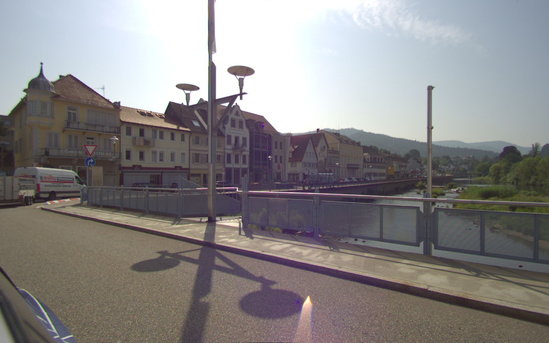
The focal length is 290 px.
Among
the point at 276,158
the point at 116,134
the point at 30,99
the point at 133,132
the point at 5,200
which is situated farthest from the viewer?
the point at 276,158

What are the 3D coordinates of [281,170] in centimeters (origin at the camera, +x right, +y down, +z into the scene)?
(274, 4, 6768)

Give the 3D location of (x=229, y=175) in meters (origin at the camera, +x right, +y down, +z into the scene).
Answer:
(-7.66, 0.81, 54.10)

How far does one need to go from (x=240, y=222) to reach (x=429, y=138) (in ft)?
69.6

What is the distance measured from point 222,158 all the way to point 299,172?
28.4 meters

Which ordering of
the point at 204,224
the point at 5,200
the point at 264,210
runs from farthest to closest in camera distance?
the point at 204,224, the point at 5,200, the point at 264,210

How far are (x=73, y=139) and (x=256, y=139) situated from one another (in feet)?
116

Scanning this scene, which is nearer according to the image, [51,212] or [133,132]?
[51,212]

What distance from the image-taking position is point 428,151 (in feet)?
16.8

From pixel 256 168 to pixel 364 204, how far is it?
56252 mm

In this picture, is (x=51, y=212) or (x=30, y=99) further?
(x=30, y=99)

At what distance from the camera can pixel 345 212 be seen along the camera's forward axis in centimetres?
611

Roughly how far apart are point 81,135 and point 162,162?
36.9ft

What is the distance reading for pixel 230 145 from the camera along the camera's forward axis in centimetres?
5384

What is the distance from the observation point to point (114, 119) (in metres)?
36.8

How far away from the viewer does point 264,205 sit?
24.5ft

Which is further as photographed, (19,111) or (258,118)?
(258,118)

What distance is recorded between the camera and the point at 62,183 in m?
24.1

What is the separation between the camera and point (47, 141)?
102 feet

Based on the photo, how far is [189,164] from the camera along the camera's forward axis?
4609 centimetres

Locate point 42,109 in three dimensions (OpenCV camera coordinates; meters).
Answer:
(-24.32, -6.32, 30.40)

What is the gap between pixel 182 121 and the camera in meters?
47.2

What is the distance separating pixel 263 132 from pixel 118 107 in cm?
3277
